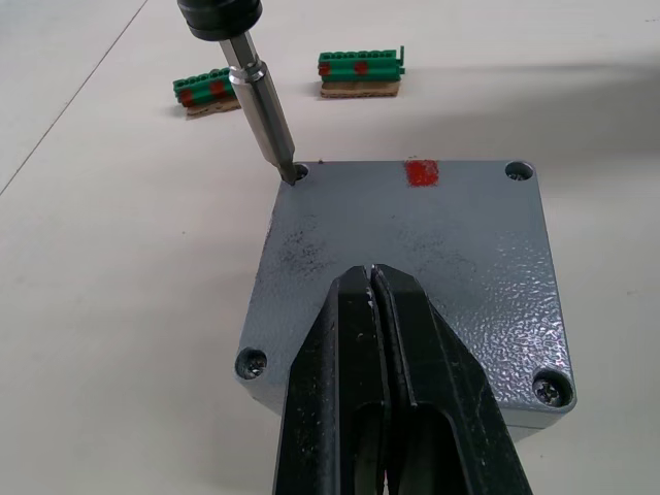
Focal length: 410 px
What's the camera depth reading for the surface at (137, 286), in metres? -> 0.182
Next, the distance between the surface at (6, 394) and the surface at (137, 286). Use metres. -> 0.064
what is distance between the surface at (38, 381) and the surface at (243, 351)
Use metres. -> 0.120
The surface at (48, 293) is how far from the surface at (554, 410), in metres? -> 0.206
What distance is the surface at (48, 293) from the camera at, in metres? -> 0.186
